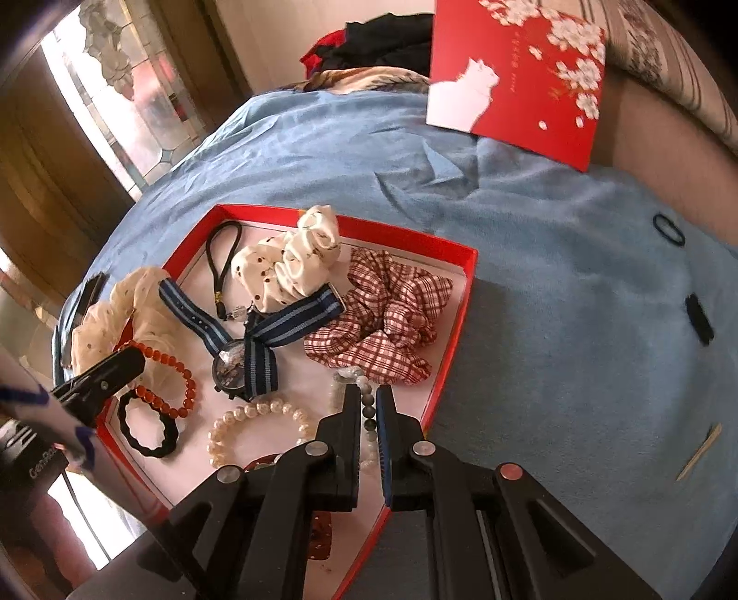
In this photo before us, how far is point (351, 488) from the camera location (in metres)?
0.07

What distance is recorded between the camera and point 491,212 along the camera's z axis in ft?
0.72

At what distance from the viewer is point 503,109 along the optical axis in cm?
25.6

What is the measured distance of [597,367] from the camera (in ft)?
0.48

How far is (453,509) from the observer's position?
5.3cm

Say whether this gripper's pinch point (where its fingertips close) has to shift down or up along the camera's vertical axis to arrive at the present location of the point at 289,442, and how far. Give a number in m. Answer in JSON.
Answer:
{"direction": "down", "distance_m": 0.037}

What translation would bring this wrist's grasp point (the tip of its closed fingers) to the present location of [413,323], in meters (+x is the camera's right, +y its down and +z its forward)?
(0.025, -0.034, 0.024)

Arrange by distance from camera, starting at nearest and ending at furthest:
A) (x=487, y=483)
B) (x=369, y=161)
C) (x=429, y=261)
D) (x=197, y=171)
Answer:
(x=487, y=483), (x=429, y=261), (x=369, y=161), (x=197, y=171)

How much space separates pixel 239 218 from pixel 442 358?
23.7cm

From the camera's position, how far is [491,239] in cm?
21.1

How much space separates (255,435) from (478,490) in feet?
0.46

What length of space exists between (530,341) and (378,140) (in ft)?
1.02

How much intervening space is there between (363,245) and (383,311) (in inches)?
2.97

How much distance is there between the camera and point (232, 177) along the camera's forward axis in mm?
342

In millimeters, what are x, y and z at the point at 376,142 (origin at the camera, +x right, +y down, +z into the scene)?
(15, -231, 320)

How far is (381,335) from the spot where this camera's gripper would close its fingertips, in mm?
38

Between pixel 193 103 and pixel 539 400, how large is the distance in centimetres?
112.7

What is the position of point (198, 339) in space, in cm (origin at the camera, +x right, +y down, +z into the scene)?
(-13.3, 1.7, 19.9)

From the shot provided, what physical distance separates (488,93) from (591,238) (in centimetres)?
23.1

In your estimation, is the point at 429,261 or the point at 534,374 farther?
the point at 429,261

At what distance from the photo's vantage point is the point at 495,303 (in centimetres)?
18.4

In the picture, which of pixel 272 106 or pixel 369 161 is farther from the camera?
pixel 272 106

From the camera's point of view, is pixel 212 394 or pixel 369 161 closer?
pixel 212 394

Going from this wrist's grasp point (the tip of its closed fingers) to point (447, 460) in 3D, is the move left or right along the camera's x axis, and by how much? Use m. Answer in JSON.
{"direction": "right", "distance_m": 0.023}

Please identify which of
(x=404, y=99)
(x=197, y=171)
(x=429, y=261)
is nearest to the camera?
(x=429, y=261)

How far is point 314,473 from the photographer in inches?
2.81

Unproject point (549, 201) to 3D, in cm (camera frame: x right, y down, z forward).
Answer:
(18.7, -11.9, 22.5)
